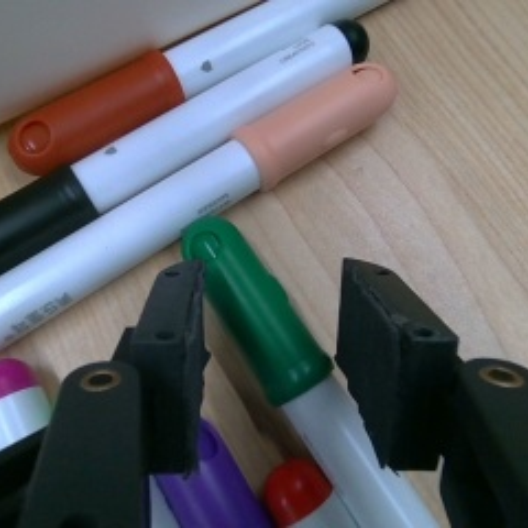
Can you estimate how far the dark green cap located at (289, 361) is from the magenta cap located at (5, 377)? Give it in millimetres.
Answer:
Approximately 64 millimetres.
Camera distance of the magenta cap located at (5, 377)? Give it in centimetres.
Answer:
11 centimetres.
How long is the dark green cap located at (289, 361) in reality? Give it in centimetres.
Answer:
Roughly 5 centimetres.
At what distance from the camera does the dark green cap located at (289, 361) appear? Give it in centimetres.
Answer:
It's roughly 11 centimetres from the lens.
